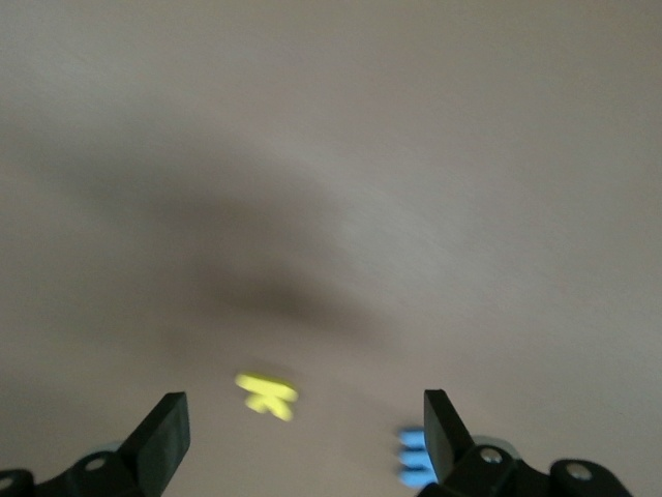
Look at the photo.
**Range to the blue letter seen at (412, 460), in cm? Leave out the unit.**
26.4

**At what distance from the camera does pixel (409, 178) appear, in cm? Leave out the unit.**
24.7

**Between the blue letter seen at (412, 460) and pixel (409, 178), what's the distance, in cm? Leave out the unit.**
18.4

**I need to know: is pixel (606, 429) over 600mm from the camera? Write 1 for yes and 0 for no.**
0

